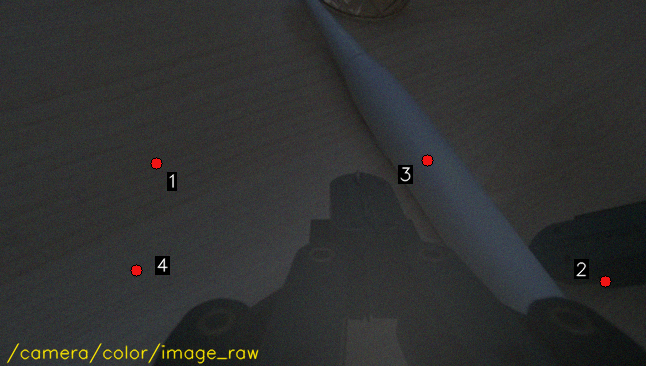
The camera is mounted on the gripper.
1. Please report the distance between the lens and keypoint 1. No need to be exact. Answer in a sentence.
It's 142 millimetres away.
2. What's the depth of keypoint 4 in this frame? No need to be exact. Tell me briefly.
122 millimetres, roughly.
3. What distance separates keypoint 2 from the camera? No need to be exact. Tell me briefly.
121 millimetres from the camera.
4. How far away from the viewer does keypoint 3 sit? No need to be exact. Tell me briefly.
Roughly 138 millimetres from the viewpoint.
